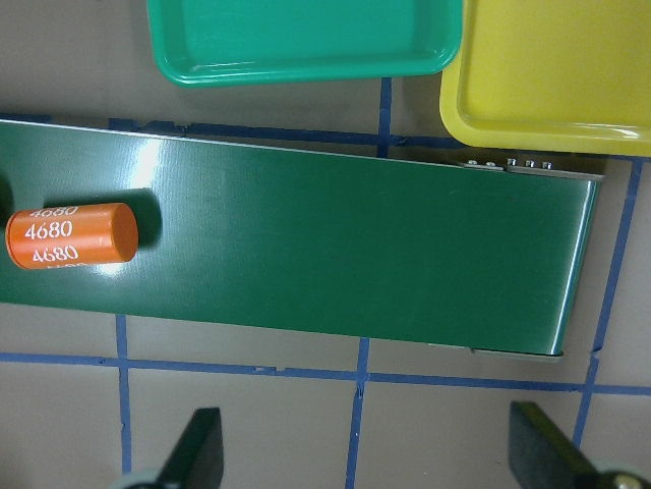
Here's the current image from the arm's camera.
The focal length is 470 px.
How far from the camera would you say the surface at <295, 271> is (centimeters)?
about 38.6 centimeters
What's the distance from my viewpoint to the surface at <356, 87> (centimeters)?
about 42.0 centimeters
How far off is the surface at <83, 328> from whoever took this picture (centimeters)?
about 47.6 centimeters
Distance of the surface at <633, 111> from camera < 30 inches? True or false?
true
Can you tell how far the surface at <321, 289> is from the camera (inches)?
about 15.3 inches
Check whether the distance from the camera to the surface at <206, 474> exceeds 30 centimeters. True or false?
false
